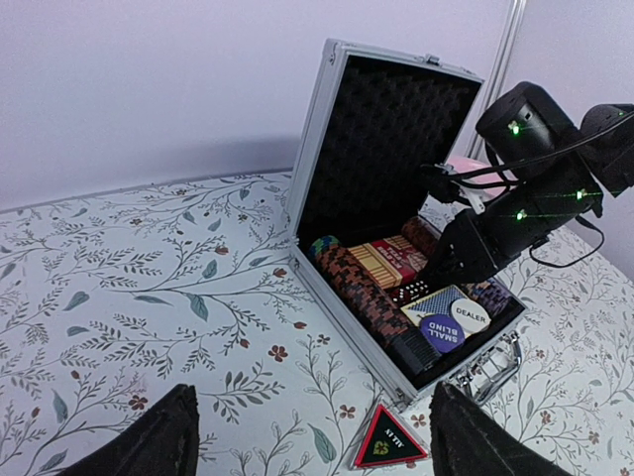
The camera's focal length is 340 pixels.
The silver case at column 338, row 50, left or right of the fingertips, and how much? A rough figure will do. Use a full sentence.

The left/right gap between the gripper fingers and the silver case measures 18 mm to the right.

Quick check: fingertips to the silver case, along the approach axis, how far? A rough figure will do. Use a full sentence.

Depth-wise, along the approach, the silver case lies in front of the fingers by 212 mm.

In the wrist image, what vertical offset does the silver case have from the end effector's pointing axis? A rough figure will do. Use a full sentence.

From the hand camera's perspective, the silver case is offset from the gripper centerline by 114 mm up.

